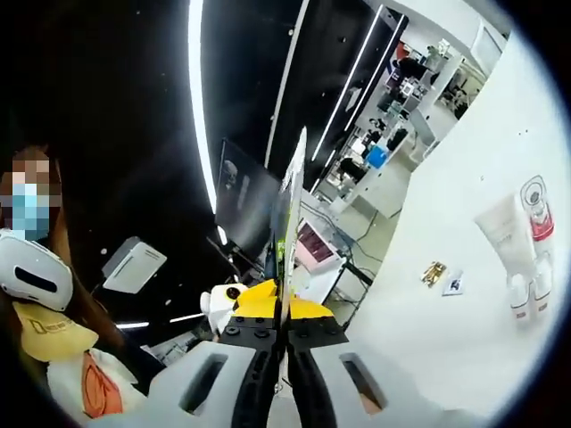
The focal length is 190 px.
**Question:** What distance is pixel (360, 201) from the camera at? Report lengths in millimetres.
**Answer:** 3768

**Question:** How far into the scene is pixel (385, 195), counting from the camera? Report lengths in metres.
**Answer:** 2.647

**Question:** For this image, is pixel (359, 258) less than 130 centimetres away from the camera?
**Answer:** nope

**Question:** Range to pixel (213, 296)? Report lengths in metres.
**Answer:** 0.241

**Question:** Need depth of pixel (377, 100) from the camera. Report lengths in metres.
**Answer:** 4.220

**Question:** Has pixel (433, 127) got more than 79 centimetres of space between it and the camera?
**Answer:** yep

